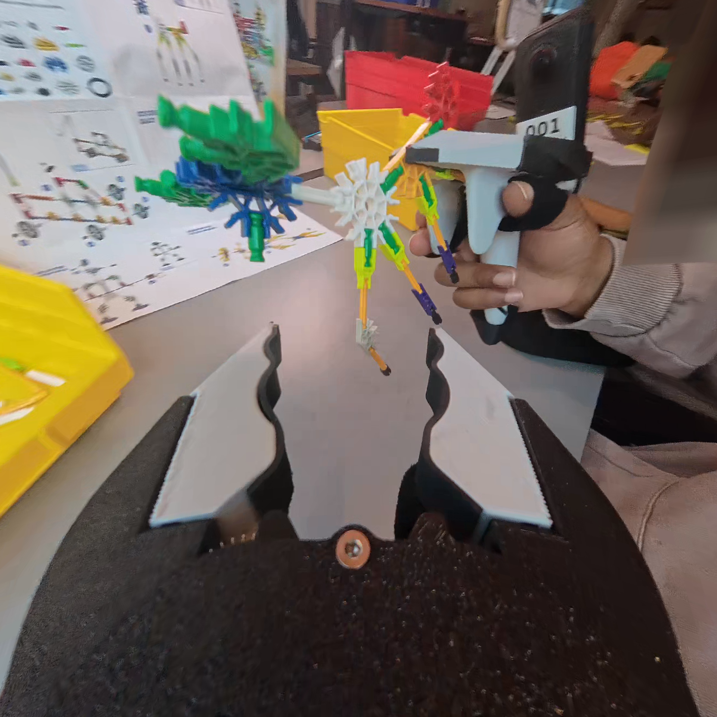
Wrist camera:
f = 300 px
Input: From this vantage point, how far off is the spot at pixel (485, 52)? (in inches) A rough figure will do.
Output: Close to 118 inches.
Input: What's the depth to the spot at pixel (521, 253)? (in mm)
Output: Around 230 millimeters.
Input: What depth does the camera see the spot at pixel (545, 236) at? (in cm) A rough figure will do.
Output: Looks like 21 centimeters.
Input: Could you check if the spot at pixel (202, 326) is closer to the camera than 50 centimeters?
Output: Yes
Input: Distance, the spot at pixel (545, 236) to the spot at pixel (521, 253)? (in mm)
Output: roughly 21 millimeters
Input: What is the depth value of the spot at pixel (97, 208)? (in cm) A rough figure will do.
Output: I'd estimate 36 centimeters.
